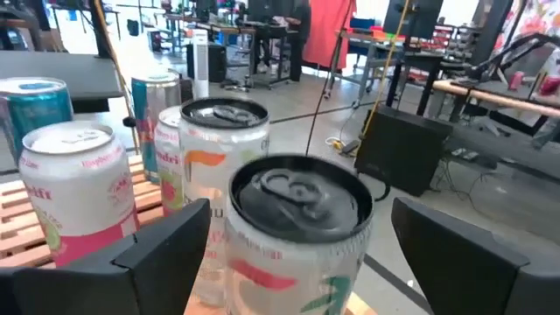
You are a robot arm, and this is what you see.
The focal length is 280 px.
Input: Is the gripper going to be short of the white can at x=166, y=139 even after moving 20 centimetres in the direction it points?
Output: No
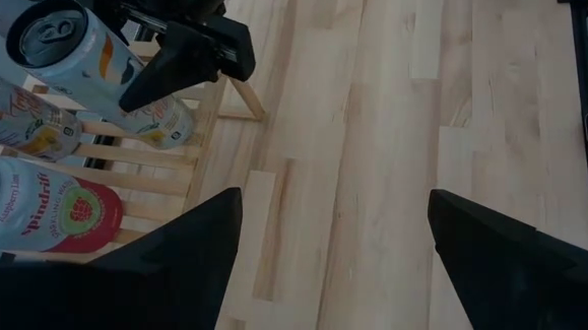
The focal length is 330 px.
Input: Is the gripper going to be short of the can at x=62, y=45 even after moving 22 centimetres in the direction it points?
Output: No
